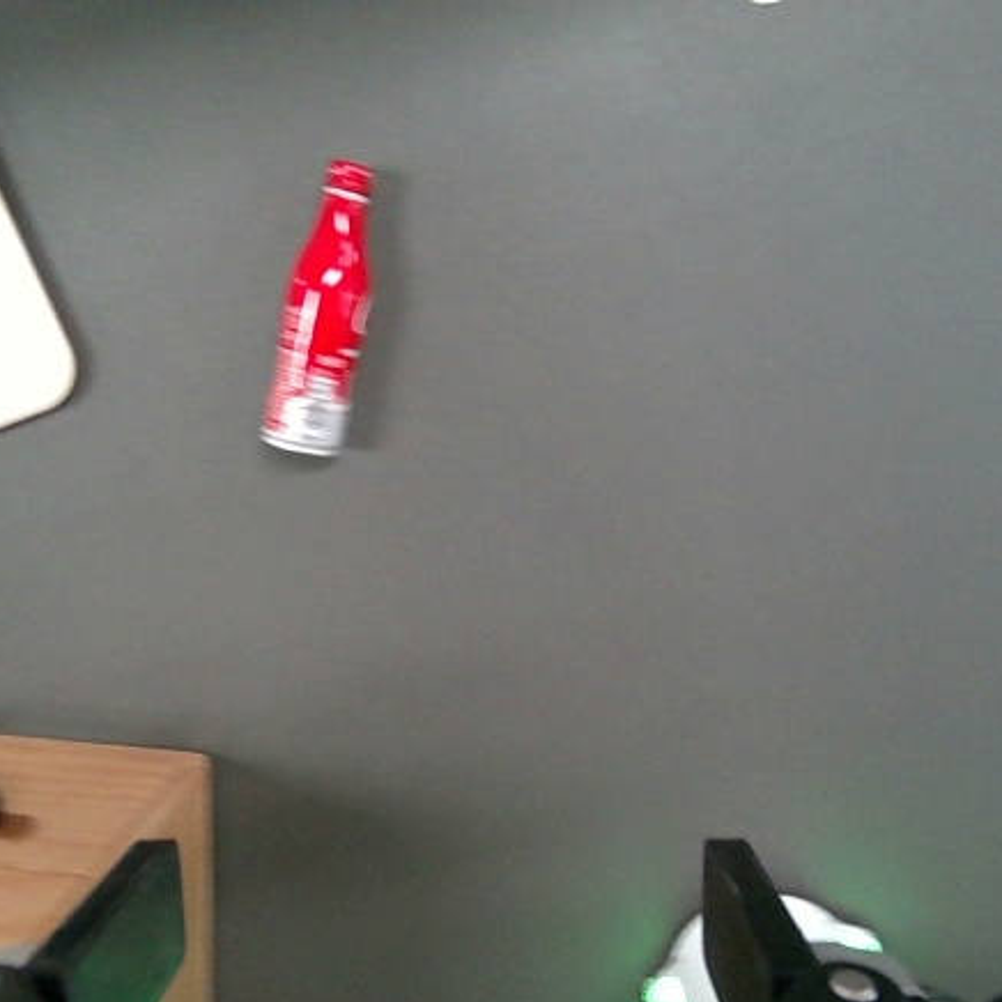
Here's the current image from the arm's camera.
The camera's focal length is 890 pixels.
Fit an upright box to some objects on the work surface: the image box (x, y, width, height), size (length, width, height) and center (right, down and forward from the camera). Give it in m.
- red bottle: [262, 161, 113, 294], [0.182, 0.054, 0.049], [-0.111, -0.125, 0.591] m

